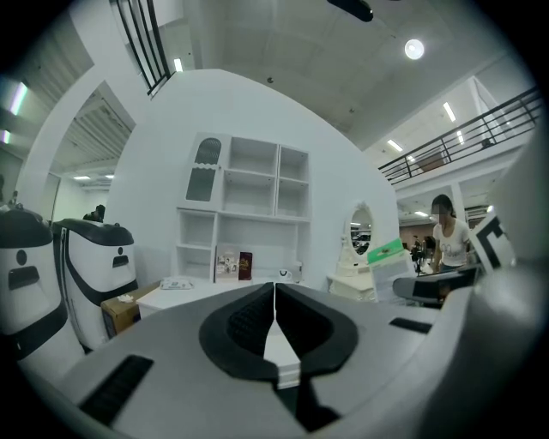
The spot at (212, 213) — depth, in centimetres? 84.9 centimetres
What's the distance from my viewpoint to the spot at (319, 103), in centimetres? 401.4 centimetres
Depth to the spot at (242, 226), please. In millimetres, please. 1122 millimetres
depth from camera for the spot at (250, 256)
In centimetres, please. 103.4 centimetres
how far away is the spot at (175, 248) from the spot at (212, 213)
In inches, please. 14.3 inches
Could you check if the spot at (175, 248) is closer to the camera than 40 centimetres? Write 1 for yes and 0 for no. 0
